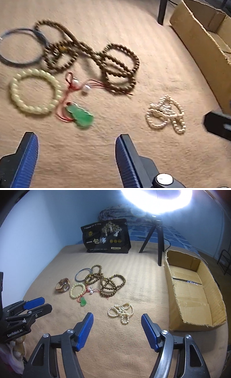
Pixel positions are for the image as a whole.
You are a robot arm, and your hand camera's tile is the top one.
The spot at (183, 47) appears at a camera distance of 38.9 cm.
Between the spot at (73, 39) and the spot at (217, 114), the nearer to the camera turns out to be the spot at (217, 114).
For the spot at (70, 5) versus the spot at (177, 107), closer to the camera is the spot at (177, 107).
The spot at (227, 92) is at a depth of 29.8 cm.
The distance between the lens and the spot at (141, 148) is 22.5 cm.
